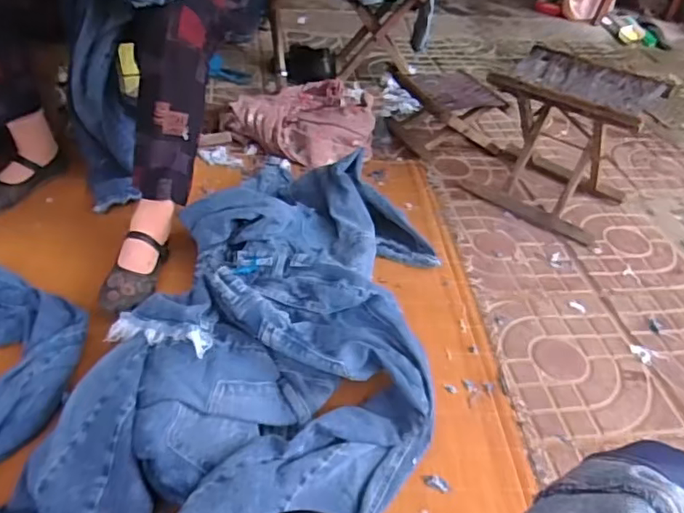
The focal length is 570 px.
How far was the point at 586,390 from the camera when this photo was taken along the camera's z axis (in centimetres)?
100.3

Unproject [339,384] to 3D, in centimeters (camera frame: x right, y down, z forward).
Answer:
(-0.5, 20.5, 93.3)

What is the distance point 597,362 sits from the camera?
3.476 feet

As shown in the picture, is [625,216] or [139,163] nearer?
[139,163]

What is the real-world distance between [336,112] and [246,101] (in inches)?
11.60

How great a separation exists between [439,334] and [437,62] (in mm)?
1634

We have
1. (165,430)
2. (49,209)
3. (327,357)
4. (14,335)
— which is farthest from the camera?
(49,209)

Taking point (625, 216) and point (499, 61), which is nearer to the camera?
point (625, 216)

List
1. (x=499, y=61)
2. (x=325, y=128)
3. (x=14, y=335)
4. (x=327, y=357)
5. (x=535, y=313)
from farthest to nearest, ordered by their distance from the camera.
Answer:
(x=499, y=61)
(x=325, y=128)
(x=535, y=313)
(x=14, y=335)
(x=327, y=357)

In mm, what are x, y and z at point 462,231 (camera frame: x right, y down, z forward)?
(284, -60, 1359)

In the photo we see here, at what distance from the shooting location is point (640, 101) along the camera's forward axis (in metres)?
1.239

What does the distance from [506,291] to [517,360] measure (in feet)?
0.634

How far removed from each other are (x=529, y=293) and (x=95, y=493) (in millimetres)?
881

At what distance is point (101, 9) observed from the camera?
1.125 meters

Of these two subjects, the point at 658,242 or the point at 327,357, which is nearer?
the point at 327,357

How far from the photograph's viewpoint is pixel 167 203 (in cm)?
113.6

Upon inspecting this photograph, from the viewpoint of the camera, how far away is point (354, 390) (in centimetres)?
93.2

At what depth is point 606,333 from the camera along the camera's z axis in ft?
3.689

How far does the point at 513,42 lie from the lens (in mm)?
2624

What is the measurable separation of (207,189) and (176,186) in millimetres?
305

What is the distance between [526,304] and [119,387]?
0.787m

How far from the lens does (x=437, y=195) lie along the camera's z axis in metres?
1.480

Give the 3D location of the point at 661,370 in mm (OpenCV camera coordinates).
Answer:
(576, 206, 1058)
